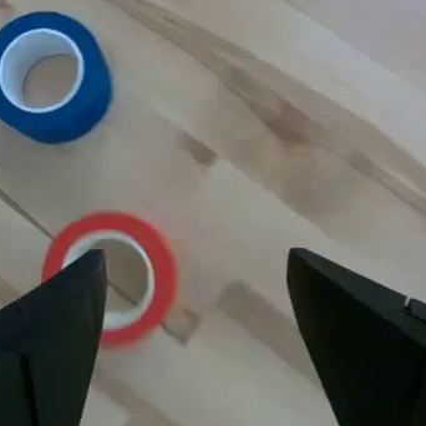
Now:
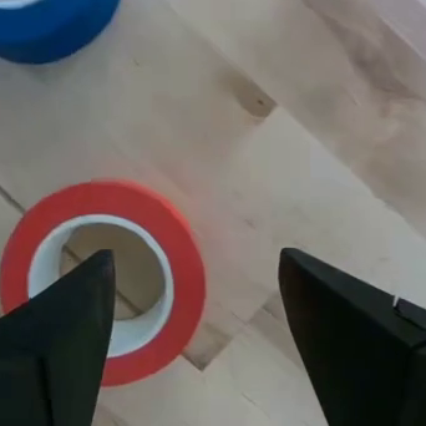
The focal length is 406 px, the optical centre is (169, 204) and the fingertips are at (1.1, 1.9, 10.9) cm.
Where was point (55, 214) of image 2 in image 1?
[73, 236]
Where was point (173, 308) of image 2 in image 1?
[154, 294]
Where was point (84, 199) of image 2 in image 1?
[92, 224]
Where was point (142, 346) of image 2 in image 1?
[131, 324]
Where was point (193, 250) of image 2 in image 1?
[168, 253]
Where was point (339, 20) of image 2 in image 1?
[251, 99]
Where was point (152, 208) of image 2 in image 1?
[139, 227]
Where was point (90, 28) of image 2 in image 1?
[93, 119]
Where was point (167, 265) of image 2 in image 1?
[149, 263]
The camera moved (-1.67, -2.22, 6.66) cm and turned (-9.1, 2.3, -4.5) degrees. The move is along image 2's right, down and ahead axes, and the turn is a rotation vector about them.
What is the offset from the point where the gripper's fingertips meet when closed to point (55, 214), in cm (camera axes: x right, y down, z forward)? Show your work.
Same point in image 1: (73, 236)
Lens distortion: small
With the camera's turn undone = (73, 236) rotated by (9.1, -2.3, 4.5) degrees = (56, 163)
Disparity in y = 163 - 214 = -51 px
Pixels from centre = 163 - 204 = -41 px
Depth = (focal length × move down - pixels from centre × move ahead) / disparity = (406 × (-2.22) - (-41) × 6.66) / (-51) = (-901.32 - (-273.06)) / (-51) = -628.26 / (-51) = 12.3 cm
Right of the camera = (x - centre x) × depth / focal length = (55 - 169) × 12.3 / 406 = -3.5 cm
Down from the camera = (y - centre y) × depth / focal length = (214 - 204) × 12.3 / 406 = 0.3 cm
Offset = (right, down, depth) - fingertips = (-3.5, 0.3, 12.3) - (1.1, 1.9, 10.9) = (-4.6, -1.6, 1.4) cm
If I closed now, would that point be between the fingertips? no
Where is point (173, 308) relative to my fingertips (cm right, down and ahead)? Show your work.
Same point in image 1: (154, 294)
Lens distortion: small
With the camera's turn undone = (154, 294) rotated by (9.1, -2.3, 4.5) degrees = (134, 226)
Disparity in y = 226 - 308 = -82 px
Pixels from centre = 226 - 204 = 22 px
Depth = (focal length × move down - pixels from centre × move ahead) / disparity = (406 × (-2.22) - 22 × 6.66) / (-82) = (-901.32 - 146.52) / (-82) = -1047.84 / (-82) = 12.8 cm
Right of the camera = (x - centre x) × depth / focal length = (173 - 169) × 12.8 / 406 = 0.1 cm
Down from the camera = (y - centre y) × depth / focal length = (308 - 204) × 12.8 / 406 = 3.3 cm
Offset = (right, down, depth) - fingertips = (0.1, 3.3, 12.8) - (1.1, 1.9, 10.9) = (-1.0, 1.4, 1.9) cm
If I closed now, would that point be between the fingertips? no
